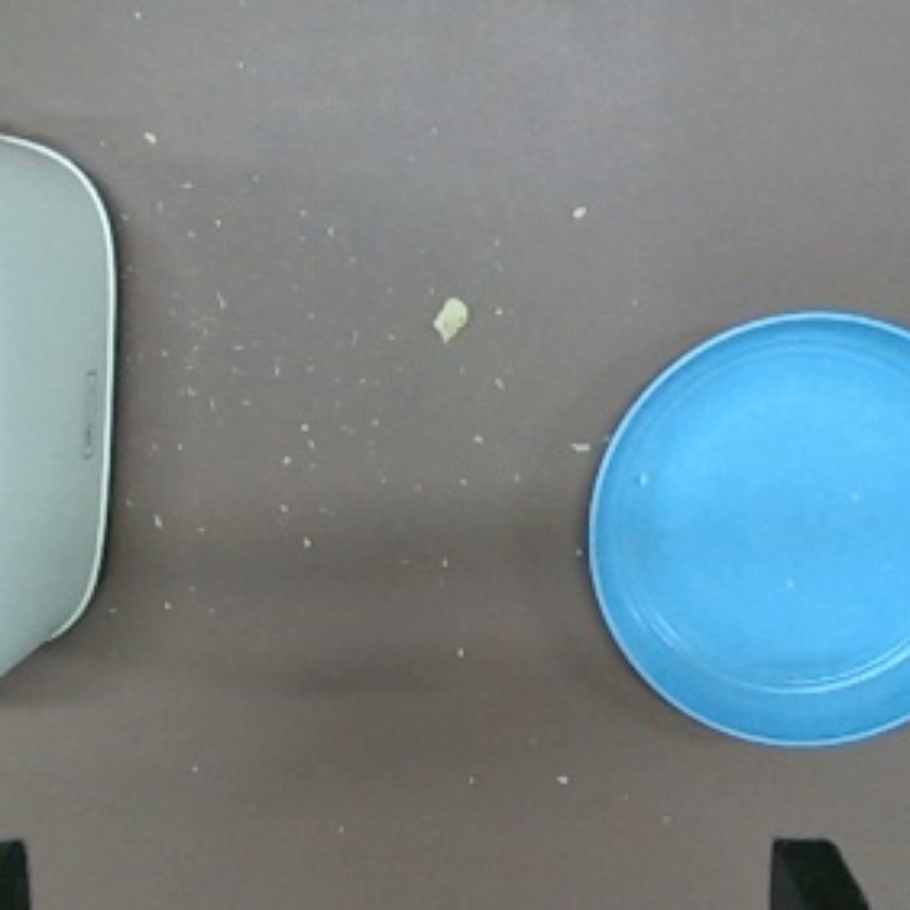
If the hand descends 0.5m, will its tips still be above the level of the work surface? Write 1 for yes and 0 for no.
0
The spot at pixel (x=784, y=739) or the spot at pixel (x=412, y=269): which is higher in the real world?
spot at pixel (x=784, y=739)
